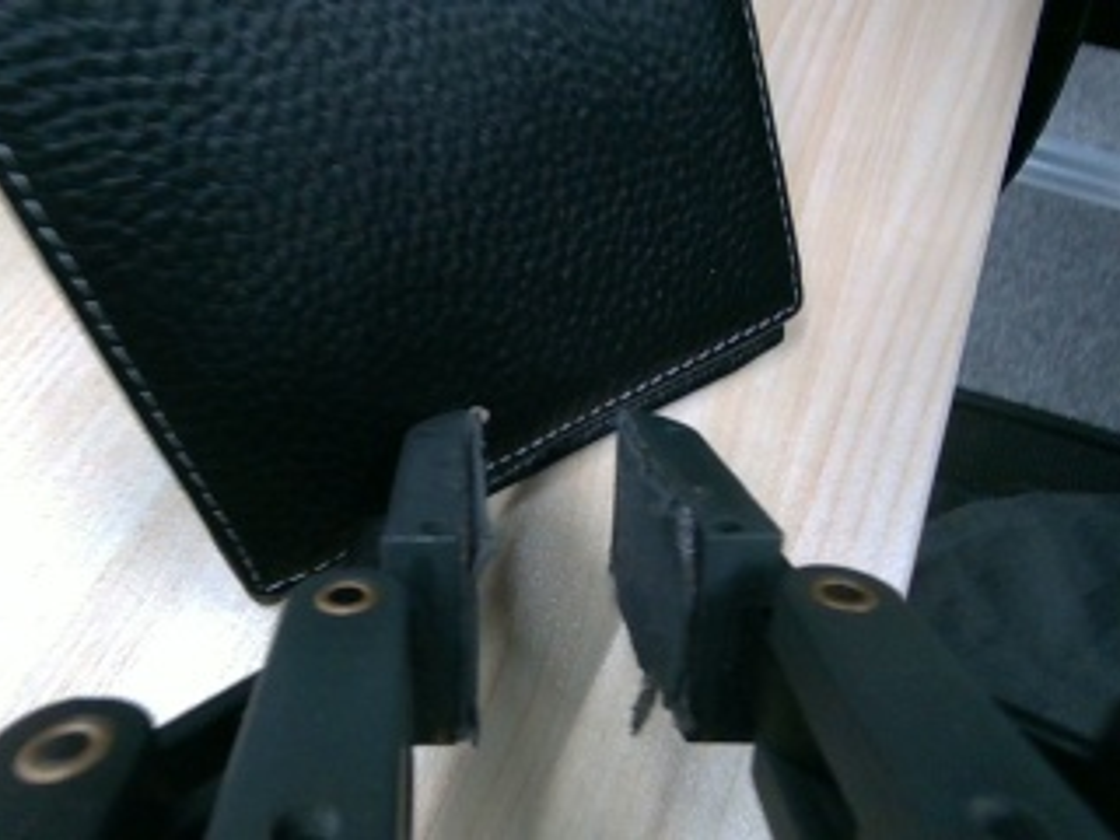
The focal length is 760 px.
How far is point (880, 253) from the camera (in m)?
0.150
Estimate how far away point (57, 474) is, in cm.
12.8
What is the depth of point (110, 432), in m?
0.132
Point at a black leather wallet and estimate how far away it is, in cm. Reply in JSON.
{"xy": [390, 211], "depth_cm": 10.6}
